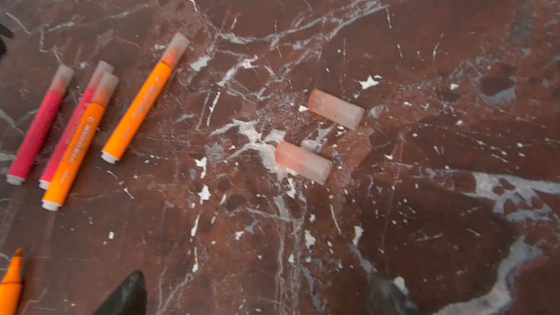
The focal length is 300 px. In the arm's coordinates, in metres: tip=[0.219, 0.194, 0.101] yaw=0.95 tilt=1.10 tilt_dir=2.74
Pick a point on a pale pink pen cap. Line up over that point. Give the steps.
Pale pink pen cap: pixel (308, 164)
Where the gripper would land: (313, 302)
Offset right in the image ≈ 0.009 m
Offset up in the image ≈ 0.070 m
Image right, in the arm's axes = (cos(yaw), sin(yaw)) = (cos(0.95), sin(0.95)) = (0.582, 0.813)
Image up, in the arm's axes = (-sin(yaw), cos(yaw)) = (-0.813, 0.582)
Move = offset right × image right + offset up × image up = 0.009 × (0.582, 0.813) + 0.070 × (-0.813, 0.582) = (-0.052, 0.048) m
Goal = tip + move = (0.219, 0.194) + (-0.052, 0.048) = (0.167, 0.242) m
Distance to move = √((-0.052)² + 0.048²) = 0.071 m
Lined up to begin with (within 0.02 m)? 0.071 ≥ 0.02, so no
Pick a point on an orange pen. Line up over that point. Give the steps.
Orange pen: pixel (116, 146)
Where the gripper would land: (313, 302)
Offset right in the image ≈ -0.155 m
Offset up in the image ≈ 0.114 m
Image right, in the arm's axes = (cos(yaw), sin(yaw)) = (cos(0.95), sin(0.95)) = (0.582, 0.813)
Image up, in the arm's axes = (-sin(yaw), cos(yaw)) = (-0.813, 0.582)
Move = offset right × image right + offset up × image up = -0.155 × (0.582, 0.813) + 0.114 × (-0.813, 0.582) = (-0.183, -0.060) m
Goal = tip + move = (0.219, 0.194) + (-0.183, -0.060) = (0.036, 0.134) m
Distance to move = √((-0.183)² + (-0.060)²) = 0.193 m
Lined up to begin with (within 0.02 m)? 0.193 ≥ 0.02, so no
